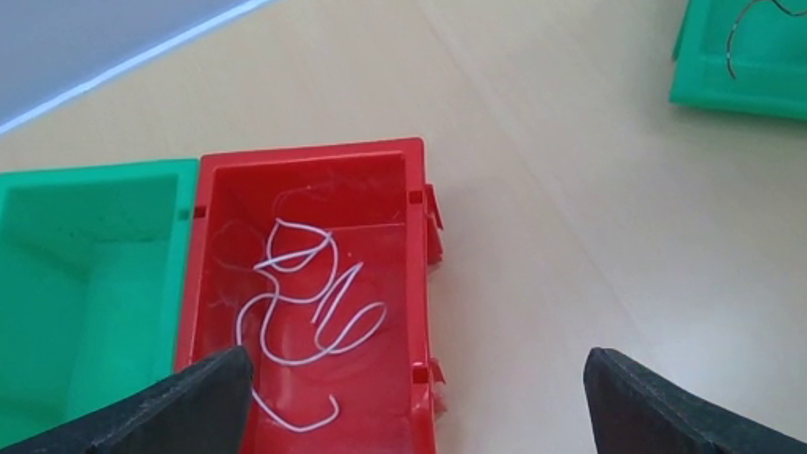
[request] Where does the red plastic bin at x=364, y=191 sit, left or right, with respect to the gripper?
[reply] left
[request] What is the depth gap between the gripper fingertips and the red plastic bin, along the approach direction only? [centimetres] No need to be exact.
[reply] 17
